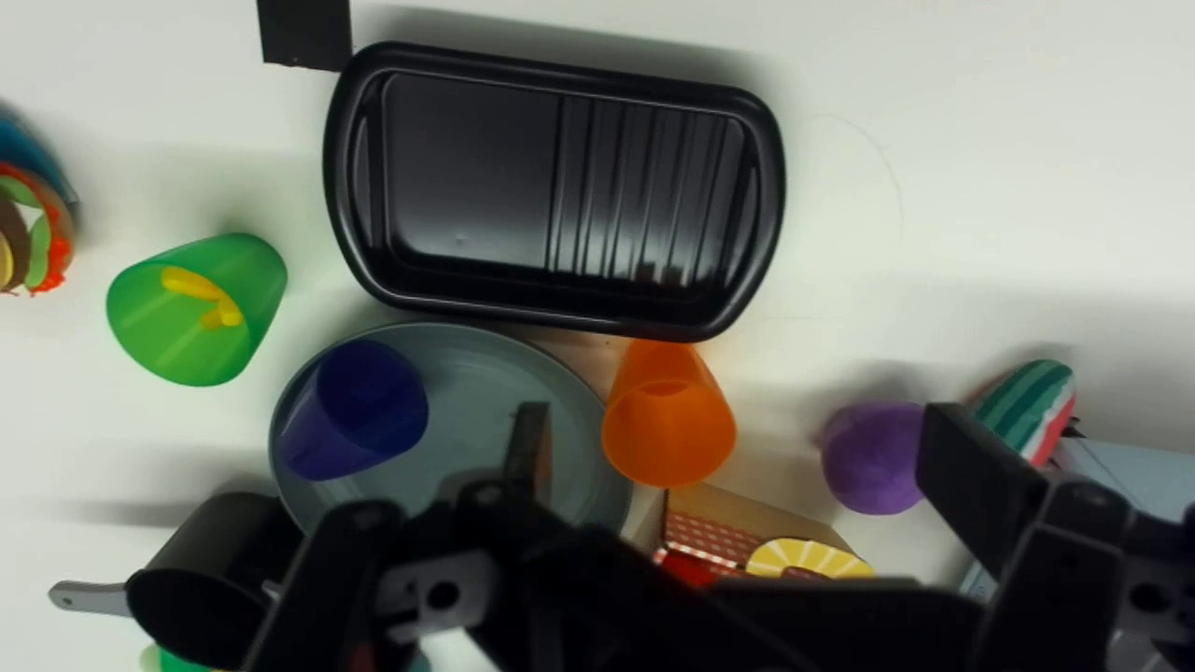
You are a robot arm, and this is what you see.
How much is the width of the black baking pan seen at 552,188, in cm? Around 14.9 cm, I'd say.
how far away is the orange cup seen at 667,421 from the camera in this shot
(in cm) 45.8 cm, roughly.
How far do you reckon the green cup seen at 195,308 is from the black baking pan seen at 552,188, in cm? About 23.2 cm apart.
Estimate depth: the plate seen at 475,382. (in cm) About 47.4 cm.
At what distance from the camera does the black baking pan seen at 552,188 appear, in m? I'd estimate 0.407 m.
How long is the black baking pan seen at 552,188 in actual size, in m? Around 0.256 m long.
